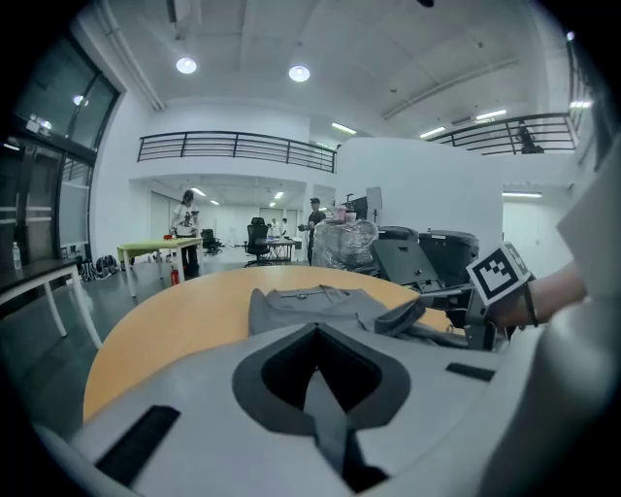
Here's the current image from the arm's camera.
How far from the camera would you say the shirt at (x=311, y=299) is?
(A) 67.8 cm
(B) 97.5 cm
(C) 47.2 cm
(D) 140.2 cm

(C) 47.2 cm

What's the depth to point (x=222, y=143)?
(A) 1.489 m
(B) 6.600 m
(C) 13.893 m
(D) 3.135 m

(D) 3.135 m

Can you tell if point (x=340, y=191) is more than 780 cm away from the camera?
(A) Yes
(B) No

(B) No

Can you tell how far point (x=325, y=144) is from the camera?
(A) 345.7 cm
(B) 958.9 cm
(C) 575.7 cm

(C) 575.7 cm

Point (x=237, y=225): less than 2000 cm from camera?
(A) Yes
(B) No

(A) Yes

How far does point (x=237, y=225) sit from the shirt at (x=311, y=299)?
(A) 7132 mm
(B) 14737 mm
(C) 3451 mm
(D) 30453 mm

(A) 7132 mm

